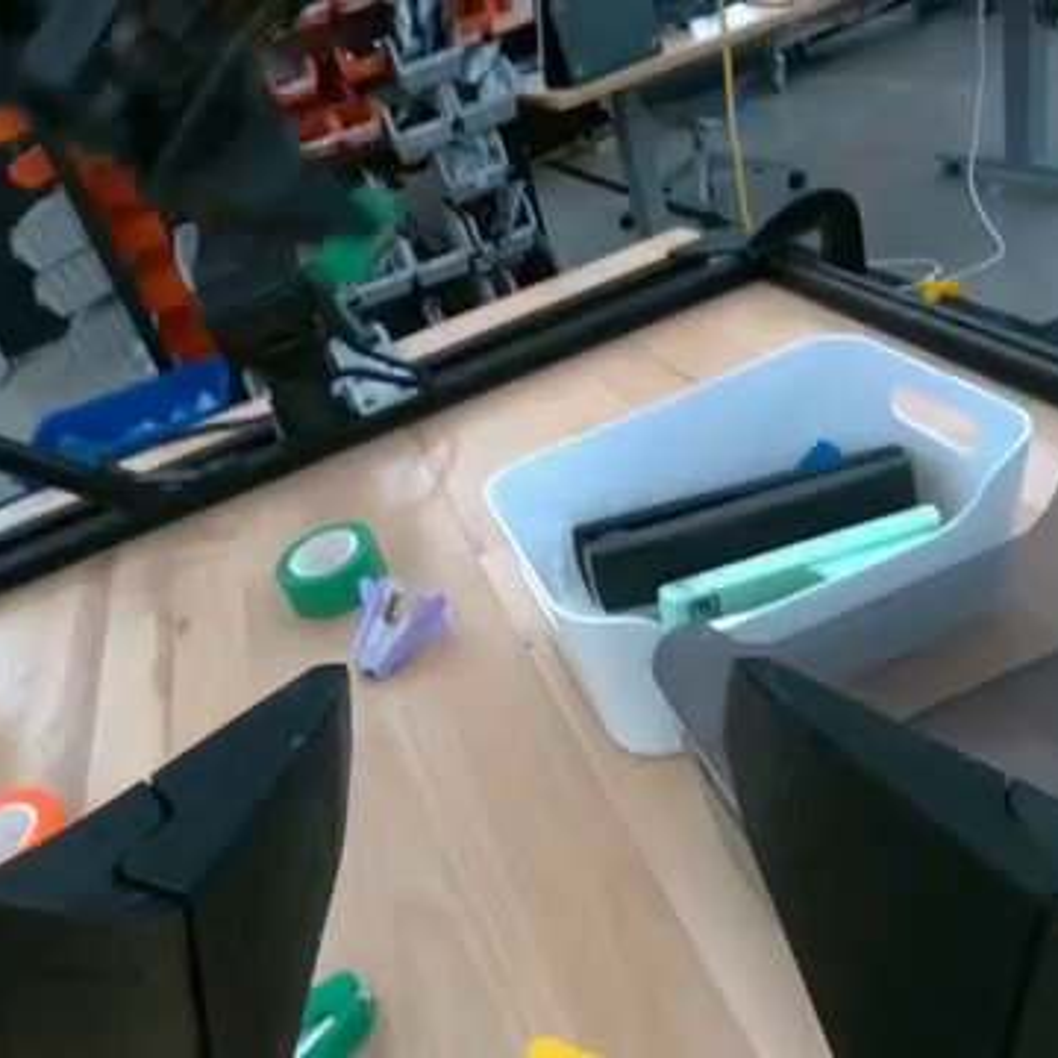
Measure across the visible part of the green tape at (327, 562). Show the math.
Real span ≈ 5.7 cm
Edges: (287, 593), (376, 548)
Apparent span = √((376 - 287)² + (593 - 548)²) = 100 px
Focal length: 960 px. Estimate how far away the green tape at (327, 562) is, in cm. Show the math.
Distance from the camera = focal length · real span / apparent span = 960 · 5.7 / 100 = 54.7 cm
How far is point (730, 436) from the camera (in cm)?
45.6
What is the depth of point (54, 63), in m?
0.305
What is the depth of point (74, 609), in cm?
65.2
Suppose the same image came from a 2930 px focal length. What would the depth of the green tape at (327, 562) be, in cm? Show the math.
Distance from the camera = focal length · real span / apparent span = 2930 · 5.7 / 100 = 167.0 cm
